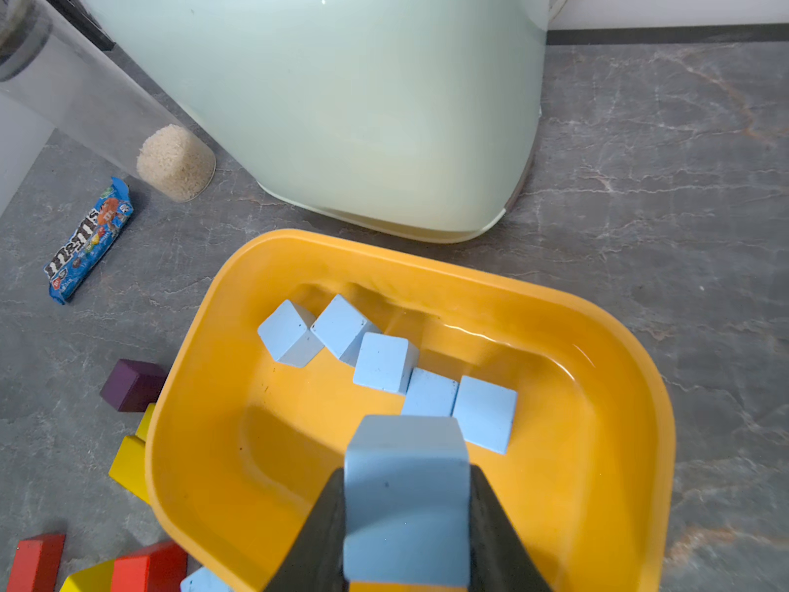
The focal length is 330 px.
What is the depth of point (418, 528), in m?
0.078
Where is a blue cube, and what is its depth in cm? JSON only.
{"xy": [432, 391], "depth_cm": 19.5}
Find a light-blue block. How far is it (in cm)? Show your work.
Location: (406, 455)
Endpoints: (345, 500), (469, 501)
Apparent size = √((469 - 345)² + (501 - 500)²) = 124 px
Real size ≈ 2.9 cm
Distance = focal length × real size / apparent size = 330 × 2.9 / 124 = 7.7 cm
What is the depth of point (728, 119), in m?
0.211
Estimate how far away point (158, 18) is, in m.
0.140
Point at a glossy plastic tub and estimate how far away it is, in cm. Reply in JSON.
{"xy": [254, 424], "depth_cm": 23.9}
